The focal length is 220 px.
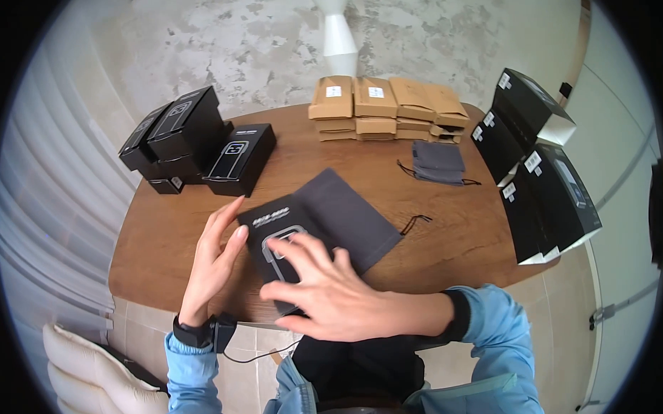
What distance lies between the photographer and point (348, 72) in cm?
99.9

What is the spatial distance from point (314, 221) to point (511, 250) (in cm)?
38.7

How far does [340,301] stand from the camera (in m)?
0.196

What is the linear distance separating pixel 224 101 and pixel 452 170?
1.598m

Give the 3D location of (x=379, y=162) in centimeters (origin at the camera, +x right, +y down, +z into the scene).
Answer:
(10.3, -9.7, 46.1)

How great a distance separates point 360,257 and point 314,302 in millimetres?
159

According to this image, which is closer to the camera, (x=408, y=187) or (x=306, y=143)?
(x=408, y=187)

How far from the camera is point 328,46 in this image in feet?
3.007

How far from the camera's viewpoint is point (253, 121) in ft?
1.988

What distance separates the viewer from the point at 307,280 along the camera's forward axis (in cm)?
21.5

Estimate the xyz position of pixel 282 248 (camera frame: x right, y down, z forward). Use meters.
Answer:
(-0.054, 0.045, 0.233)

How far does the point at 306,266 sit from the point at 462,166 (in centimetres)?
41.9

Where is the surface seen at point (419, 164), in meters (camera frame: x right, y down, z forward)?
(0.190, -0.094, 0.443)

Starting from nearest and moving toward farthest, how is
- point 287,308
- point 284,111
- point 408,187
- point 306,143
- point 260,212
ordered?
1. point 287,308
2. point 260,212
3. point 408,187
4. point 306,143
5. point 284,111

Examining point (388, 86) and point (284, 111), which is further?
point (284, 111)

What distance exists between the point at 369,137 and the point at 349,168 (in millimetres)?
112

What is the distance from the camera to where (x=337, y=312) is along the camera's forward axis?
18.8 centimetres

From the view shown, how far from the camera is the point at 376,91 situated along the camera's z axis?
1.428 ft

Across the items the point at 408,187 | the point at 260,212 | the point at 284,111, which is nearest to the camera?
the point at 260,212

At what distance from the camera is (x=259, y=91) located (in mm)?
1360

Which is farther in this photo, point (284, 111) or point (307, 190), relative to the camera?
point (284, 111)

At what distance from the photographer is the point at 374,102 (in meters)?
0.415

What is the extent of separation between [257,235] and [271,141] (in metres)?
0.284
